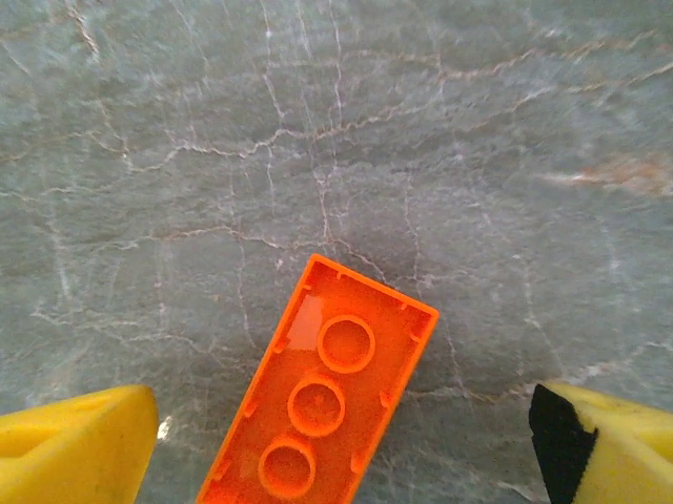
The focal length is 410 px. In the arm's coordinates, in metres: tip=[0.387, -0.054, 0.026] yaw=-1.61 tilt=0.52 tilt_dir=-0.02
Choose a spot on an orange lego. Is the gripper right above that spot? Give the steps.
Orange lego: pixel (344, 351)
Going straight down, the gripper lands at: (336, 403)
Error right in the picture ≈ 0.002 m
Error up in the picture ≈ 0.011 m
Picture right, in the arm's axes = (cos(yaw), sin(yaw)) = (cos(-1.61), sin(-1.61)) = (-0.039, -0.999)
Picture up, in the arm's axes = (-sin(yaw), cos(yaw)) = (0.999, -0.039)
Move = error right * picture right + error up * picture up = 0.002 * (-0.039, -0.999) + 0.011 * (0.999, -0.039) = (0.011, -0.002) m
New position = tip + move = (0.387, -0.054) + (0.011, -0.002) = (0.398, -0.056) m
Distance to move = sqrt(0.011^2 + (-0.002)^2) = 0.011 m
Lined up (within 0.02 m)? 0.011 < 0.02, so yes
